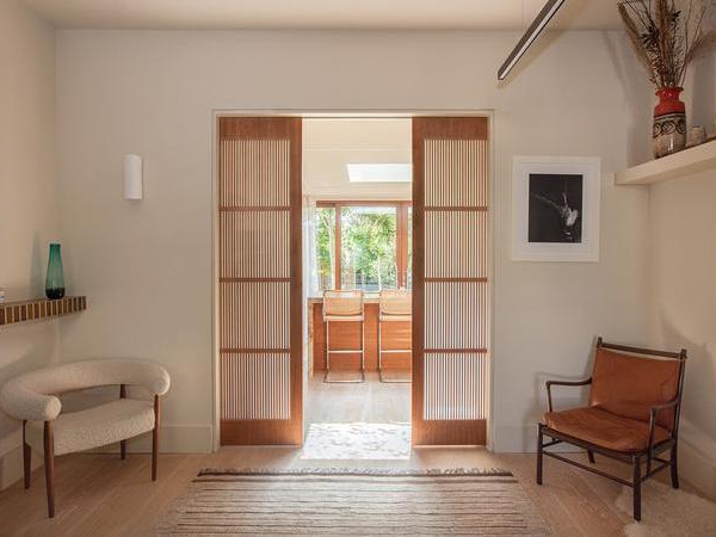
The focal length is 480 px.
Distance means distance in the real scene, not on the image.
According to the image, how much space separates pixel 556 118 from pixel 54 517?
3.79 meters

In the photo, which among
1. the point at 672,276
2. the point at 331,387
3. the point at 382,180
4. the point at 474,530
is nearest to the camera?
the point at 474,530

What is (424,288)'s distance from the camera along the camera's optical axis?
133 inches

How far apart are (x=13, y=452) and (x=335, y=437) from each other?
2036 mm

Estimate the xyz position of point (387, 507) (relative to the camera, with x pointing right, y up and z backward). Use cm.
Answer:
(16, -128, -255)

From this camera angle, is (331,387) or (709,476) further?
(331,387)

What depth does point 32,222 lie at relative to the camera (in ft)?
9.72

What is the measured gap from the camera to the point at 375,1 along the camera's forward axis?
286 centimetres

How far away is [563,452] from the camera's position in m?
3.26

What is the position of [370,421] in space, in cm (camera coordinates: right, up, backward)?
(10, -126, -393)

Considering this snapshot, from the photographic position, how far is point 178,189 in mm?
3216

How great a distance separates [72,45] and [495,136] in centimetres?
293

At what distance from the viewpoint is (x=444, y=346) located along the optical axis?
3.38 metres

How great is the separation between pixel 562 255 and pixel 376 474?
188cm

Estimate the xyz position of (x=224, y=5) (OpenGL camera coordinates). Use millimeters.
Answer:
(-814, 1608, -2897)

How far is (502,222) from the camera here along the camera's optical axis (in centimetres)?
326

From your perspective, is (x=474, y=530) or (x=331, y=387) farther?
(x=331, y=387)

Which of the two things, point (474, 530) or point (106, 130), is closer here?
point (474, 530)

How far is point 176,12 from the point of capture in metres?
2.97

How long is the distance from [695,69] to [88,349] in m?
4.22

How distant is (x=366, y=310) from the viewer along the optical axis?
5658 millimetres

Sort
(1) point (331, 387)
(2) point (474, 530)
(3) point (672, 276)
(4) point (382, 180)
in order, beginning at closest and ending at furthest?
(2) point (474, 530), (3) point (672, 276), (1) point (331, 387), (4) point (382, 180)

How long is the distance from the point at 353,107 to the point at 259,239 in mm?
1110
